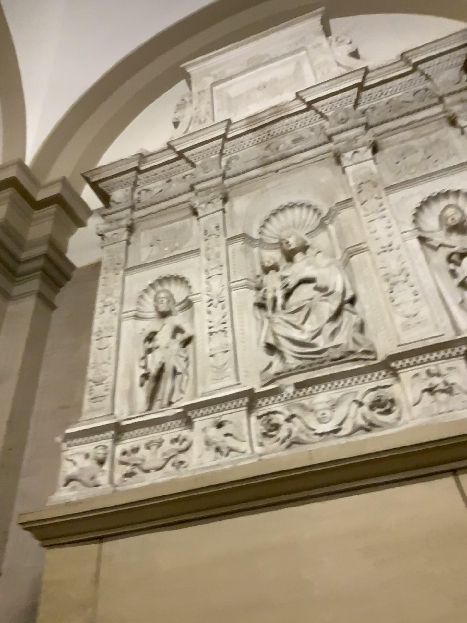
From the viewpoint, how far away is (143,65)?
4.02 metres

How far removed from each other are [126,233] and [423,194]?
1.56 metres

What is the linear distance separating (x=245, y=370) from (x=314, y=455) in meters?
0.57

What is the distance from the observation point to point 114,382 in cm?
233

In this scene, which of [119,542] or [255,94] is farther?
[255,94]

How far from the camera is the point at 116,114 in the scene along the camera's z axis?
13.1 ft

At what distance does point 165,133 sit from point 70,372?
62.8 inches

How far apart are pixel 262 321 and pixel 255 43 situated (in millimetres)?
2253

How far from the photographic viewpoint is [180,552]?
1.72 m

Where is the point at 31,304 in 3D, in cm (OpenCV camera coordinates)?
(-115, -3, 296)

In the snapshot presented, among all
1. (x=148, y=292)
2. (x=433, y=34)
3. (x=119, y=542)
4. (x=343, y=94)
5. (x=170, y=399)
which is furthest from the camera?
(x=433, y=34)

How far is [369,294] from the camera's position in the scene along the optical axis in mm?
2129

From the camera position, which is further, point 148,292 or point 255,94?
point 255,94

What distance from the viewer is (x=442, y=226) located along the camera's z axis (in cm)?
225

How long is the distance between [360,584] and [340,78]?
2.57 meters

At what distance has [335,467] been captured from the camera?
1.64m

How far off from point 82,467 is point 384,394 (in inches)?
46.3

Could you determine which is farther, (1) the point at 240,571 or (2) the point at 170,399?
(2) the point at 170,399

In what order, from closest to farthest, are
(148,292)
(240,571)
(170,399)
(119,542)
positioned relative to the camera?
(240,571) < (119,542) < (170,399) < (148,292)

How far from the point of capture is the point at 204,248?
2.65 meters

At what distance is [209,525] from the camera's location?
173cm

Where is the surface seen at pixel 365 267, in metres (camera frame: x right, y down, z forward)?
(0.55, -0.18, 2.22)

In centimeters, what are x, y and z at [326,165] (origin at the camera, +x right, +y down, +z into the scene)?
(48, -75, 272)
